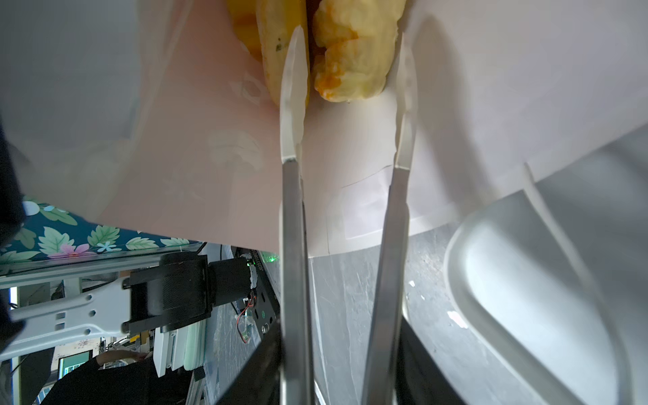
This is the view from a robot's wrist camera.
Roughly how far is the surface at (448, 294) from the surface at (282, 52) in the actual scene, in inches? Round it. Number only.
7
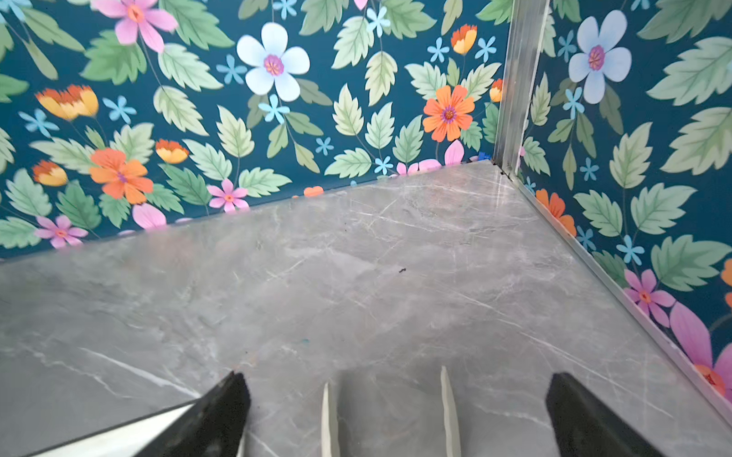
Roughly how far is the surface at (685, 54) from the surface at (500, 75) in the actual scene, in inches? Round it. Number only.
10
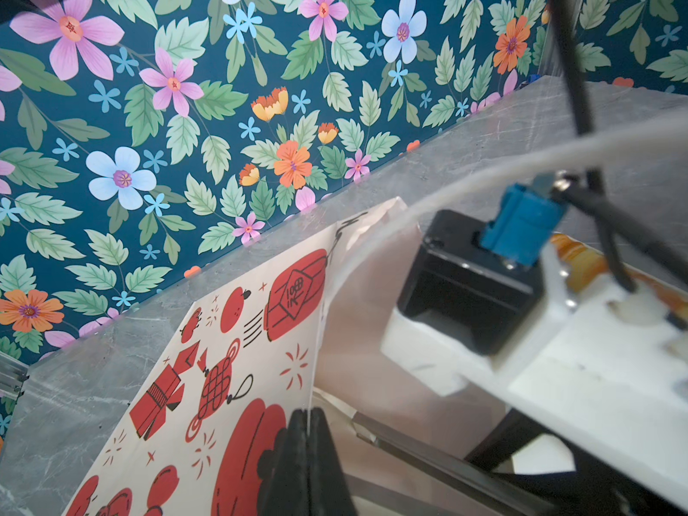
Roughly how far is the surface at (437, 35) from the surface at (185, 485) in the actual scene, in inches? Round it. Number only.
26
